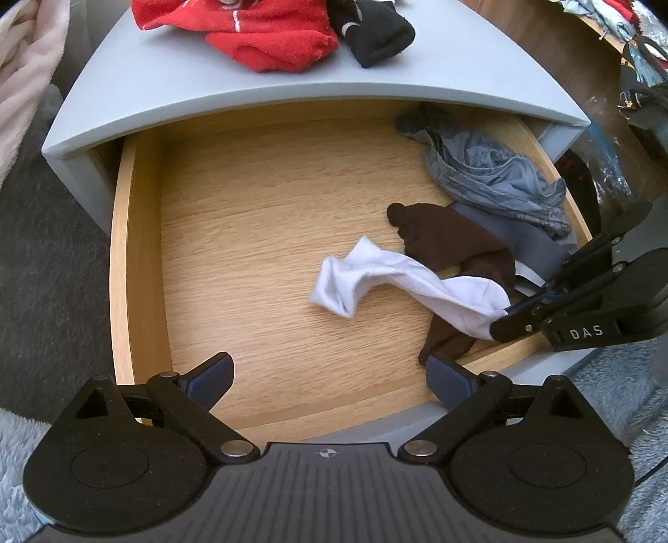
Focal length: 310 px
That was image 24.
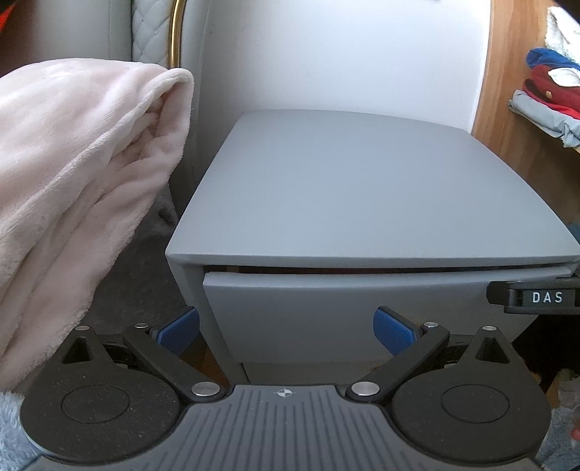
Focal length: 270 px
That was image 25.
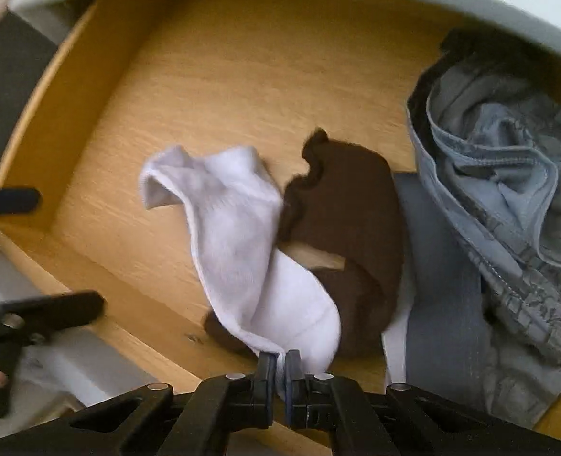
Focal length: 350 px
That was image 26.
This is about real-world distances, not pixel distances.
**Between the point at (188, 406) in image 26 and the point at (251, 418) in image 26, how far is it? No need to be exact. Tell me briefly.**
Looks like 2cm.

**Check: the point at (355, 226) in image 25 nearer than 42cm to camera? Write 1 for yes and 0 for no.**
1

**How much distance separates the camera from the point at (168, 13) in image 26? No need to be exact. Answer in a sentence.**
Its depth is about 26cm.

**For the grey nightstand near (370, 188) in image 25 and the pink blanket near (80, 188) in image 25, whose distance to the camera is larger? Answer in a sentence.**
I'd go with the grey nightstand.

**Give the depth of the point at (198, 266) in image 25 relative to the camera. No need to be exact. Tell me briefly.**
Looks like 18cm.

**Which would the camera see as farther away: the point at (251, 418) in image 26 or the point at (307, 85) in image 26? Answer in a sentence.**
The point at (307, 85) in image 26 is further.

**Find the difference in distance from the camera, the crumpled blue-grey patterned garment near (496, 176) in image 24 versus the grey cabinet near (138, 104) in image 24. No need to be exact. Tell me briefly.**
About 9cm further away.

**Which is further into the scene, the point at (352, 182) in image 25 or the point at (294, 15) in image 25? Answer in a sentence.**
The point at (294, 15) in image 25 is farther.

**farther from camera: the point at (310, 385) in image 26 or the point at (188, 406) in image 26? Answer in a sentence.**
The point at (310, 385) in image 26 is further away.

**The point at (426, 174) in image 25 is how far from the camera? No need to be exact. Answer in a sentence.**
It's 26cm away.

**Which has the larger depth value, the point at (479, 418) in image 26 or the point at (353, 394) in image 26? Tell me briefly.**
Farther: the point at (353, 394) in image 26

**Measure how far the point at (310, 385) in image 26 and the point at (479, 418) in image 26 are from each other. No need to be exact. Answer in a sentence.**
They're about 5cm apart.

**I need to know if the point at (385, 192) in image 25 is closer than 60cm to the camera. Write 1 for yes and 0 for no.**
1

